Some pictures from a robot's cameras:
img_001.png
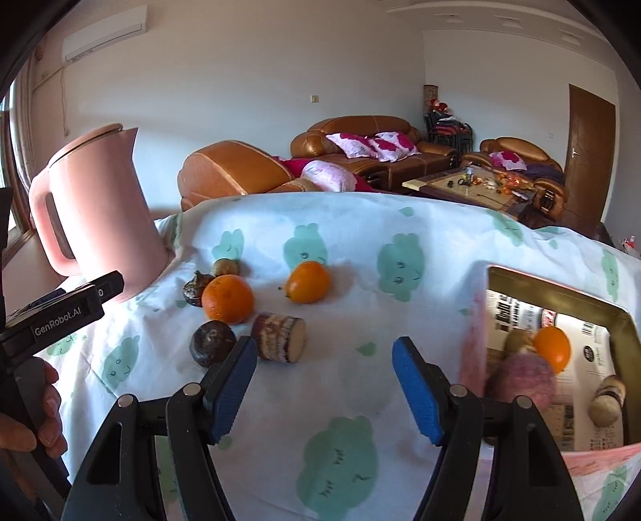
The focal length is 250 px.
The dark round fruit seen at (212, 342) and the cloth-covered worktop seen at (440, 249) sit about 8.1 inches from each other.
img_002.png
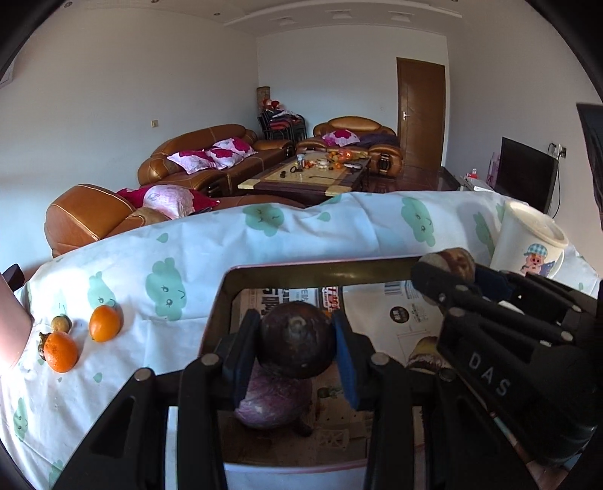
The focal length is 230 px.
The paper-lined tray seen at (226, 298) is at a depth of 7.1 inches.
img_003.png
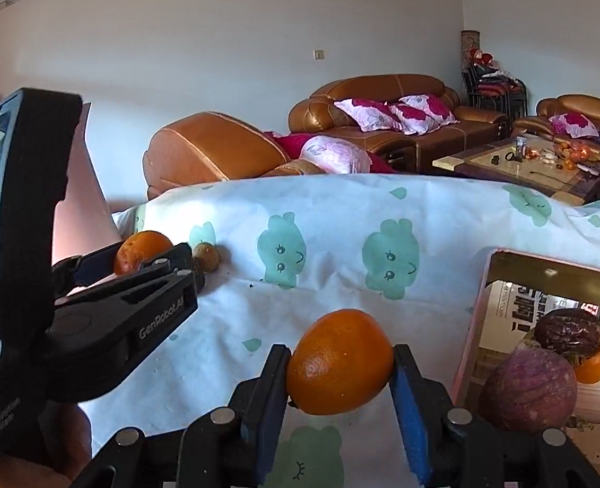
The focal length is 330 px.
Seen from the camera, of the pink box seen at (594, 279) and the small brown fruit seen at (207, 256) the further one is the small brown fruit.
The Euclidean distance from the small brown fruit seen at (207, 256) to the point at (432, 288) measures 7.8 inches.
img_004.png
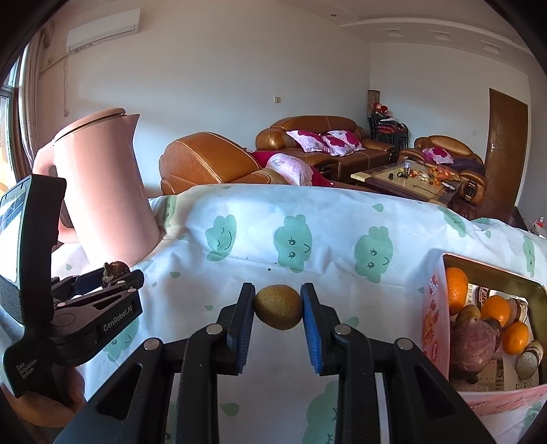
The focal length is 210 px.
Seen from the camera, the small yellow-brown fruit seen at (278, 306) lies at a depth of 4.0 inches.
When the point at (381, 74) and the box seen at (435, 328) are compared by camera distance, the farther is the point at (381, 74).
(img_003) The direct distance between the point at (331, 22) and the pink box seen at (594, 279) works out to 119.4 inches.
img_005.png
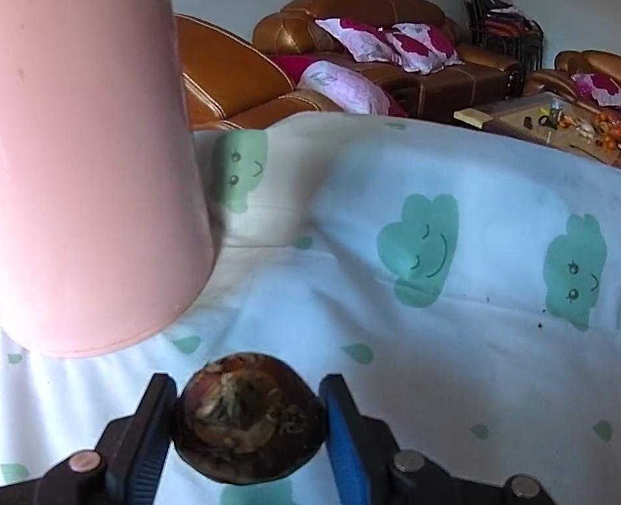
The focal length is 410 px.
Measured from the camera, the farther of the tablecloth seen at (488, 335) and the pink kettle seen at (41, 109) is the tablecloth.
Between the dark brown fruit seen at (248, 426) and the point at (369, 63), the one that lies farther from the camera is the point at (369, 63).
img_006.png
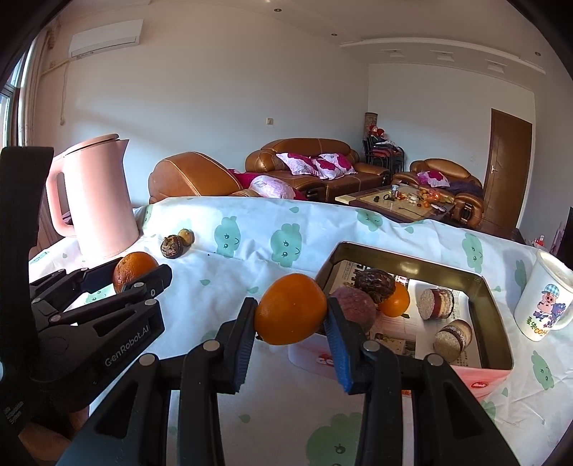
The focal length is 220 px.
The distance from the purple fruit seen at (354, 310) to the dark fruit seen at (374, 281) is 1.4 inches.
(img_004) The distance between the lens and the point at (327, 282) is 8.3 inches.
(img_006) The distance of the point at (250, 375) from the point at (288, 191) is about 52.7 inches.
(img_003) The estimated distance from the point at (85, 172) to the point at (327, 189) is 10.4 inches.
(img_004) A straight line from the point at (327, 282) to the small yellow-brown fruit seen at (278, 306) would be 4.8 inches long.
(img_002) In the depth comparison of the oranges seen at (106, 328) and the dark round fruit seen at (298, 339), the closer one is the dark round fruit.
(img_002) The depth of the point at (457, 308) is 3.1 inches.
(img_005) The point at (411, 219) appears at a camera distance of 8.4 inches.
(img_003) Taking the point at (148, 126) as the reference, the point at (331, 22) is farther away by 17.9 inches.
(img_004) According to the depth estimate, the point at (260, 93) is 85.4 inches from the camera.
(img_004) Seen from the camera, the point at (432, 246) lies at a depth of 7.4 inches.
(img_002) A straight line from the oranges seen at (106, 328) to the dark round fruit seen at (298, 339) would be 8.1 inches long.
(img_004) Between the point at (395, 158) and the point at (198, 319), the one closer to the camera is the point at (198, 319).
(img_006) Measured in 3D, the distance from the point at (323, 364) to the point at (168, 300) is 7.4 inches.
